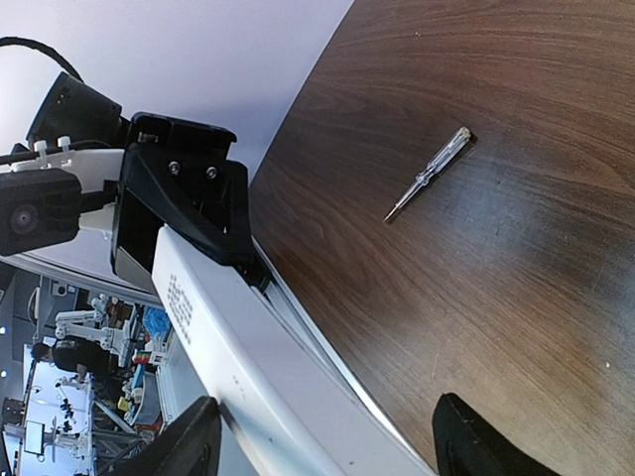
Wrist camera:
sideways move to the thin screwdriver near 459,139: Right by 13.1 cm
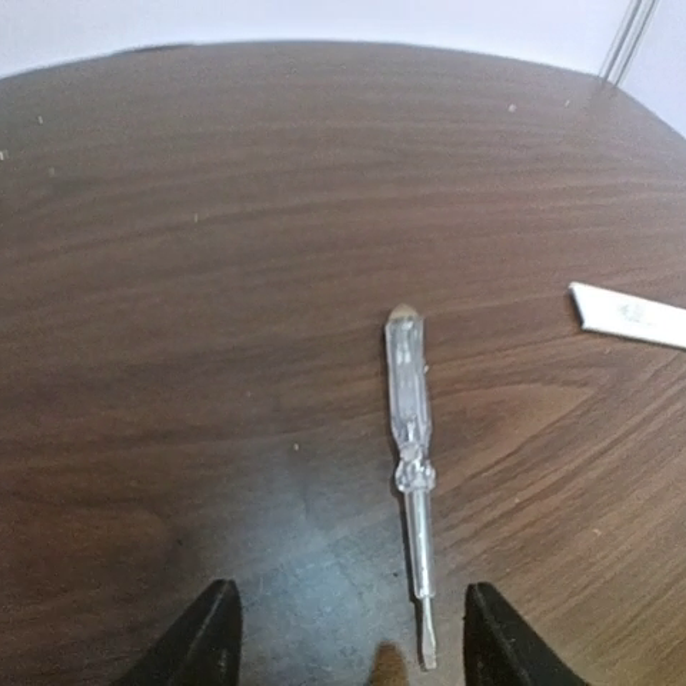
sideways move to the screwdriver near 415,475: Right by 2.2 cm
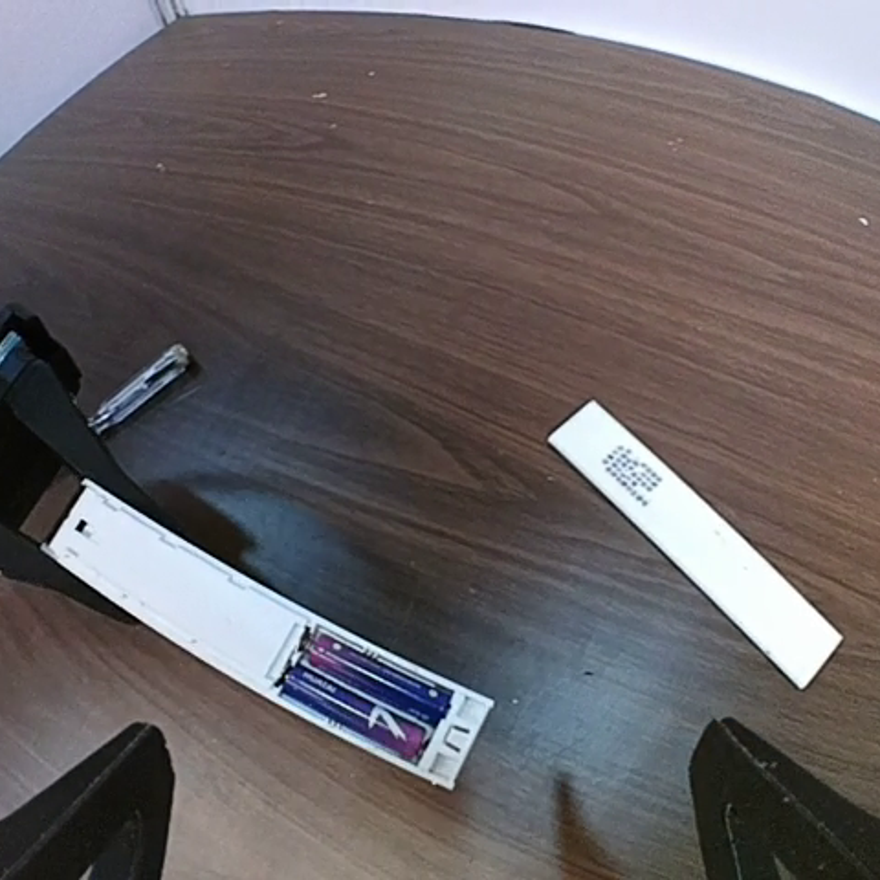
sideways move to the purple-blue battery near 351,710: Left by 2.2 cm
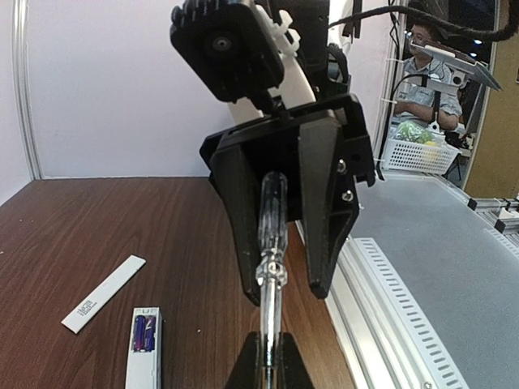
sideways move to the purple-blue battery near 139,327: Left by 13.3 cm
